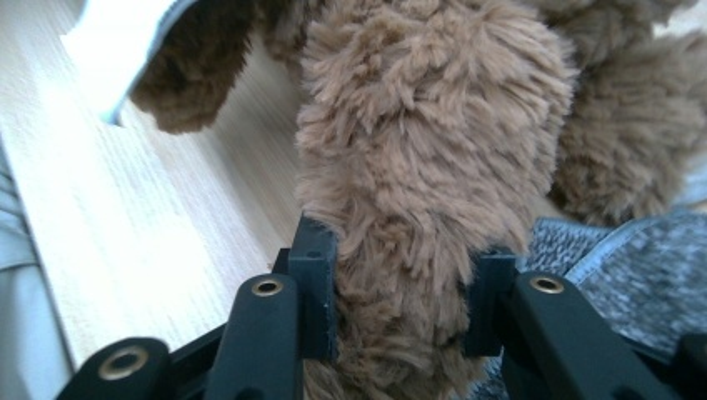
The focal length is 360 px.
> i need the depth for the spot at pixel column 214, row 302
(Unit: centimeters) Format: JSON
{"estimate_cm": 13.5}
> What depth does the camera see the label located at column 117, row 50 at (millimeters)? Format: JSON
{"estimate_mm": 76}
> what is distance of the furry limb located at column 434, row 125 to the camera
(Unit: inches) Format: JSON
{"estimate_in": 2.9}
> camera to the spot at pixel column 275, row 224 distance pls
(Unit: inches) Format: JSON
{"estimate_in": 6.0}
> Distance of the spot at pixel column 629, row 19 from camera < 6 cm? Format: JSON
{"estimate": false}
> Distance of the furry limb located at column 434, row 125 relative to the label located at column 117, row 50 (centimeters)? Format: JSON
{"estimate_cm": 6.9}
